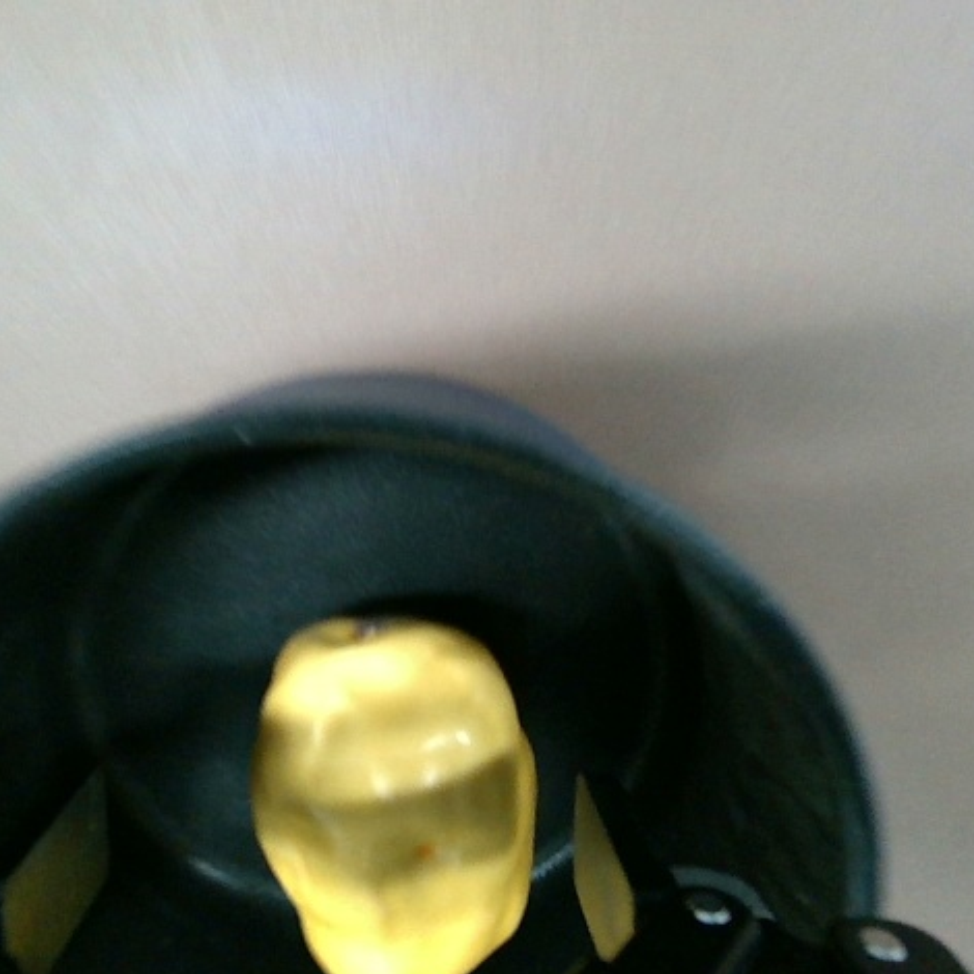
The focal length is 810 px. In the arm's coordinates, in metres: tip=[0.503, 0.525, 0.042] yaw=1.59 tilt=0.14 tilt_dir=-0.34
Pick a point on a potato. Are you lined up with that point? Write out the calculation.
Potato: at (398, 800)
Spot straight below the gripper: (348, 792)
Offset right in the image ≈ 0.010 m
Offset up in the image ≈ 0.003 m
Image right, in the arm's axes = (cos(yaw), sin(yaw)) = (cos(1.59), sin(1.59)) = (-0.019, 1.000)
Image up, in the arm's axes = (-sin(yaw), cos(yaw)) = (-1.000, -0.019)
Move = offset right × image right + offset up × image up = 0.010 × (-0.019, 1.000) + 0.003 × (-1.000, -0.019) = (-0.003, 0.010) m
Target = tip + move = (0.503, 0.525) + (-0.003, 0.010) = (0.500, 0.535) m
Distance to move = √((-0.003)² + 0.010²) = 0.010 m
Lined up (within 0.02 m)? 0.010 < 0.02, so yes
